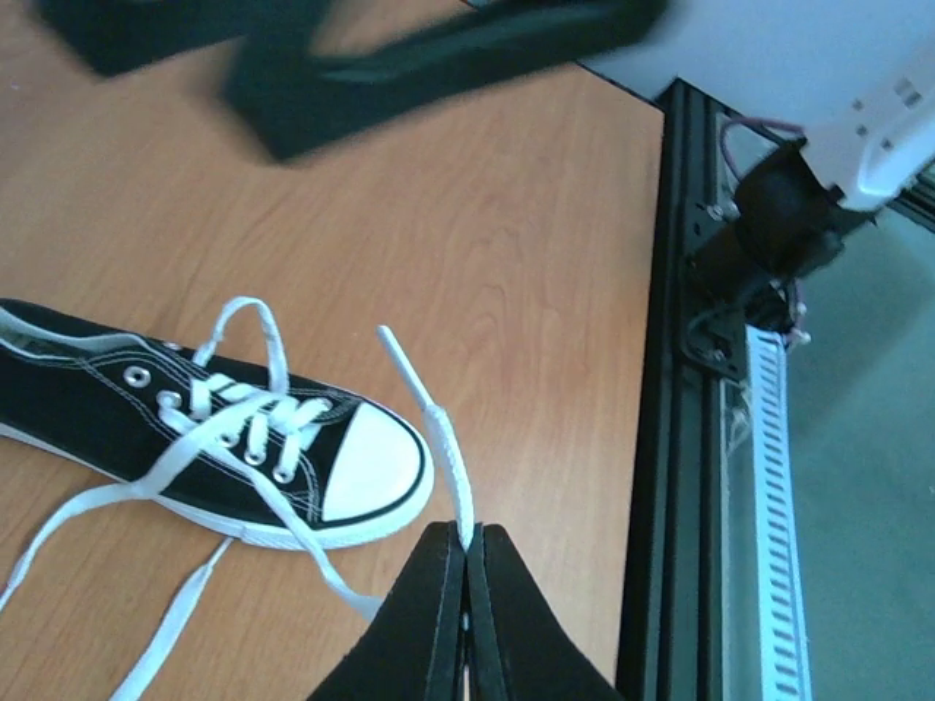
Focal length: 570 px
### Set the gripper width for the white toe cap: how wide is it?
Width-wise, the white toe cap comes in at 4.3 cm.

### What distance separates the white toe cap from the camera?
The estimated depth of the white toe cap from the camera is 30.3 cm.

### Could you work out the distance between the white toe cap at [377, 466] and the sneaker at [268, 456]?
The Euclidean distance from the white toe cap at [377, 466] to the sneaker at [268, 456] measures 5.6 cm.

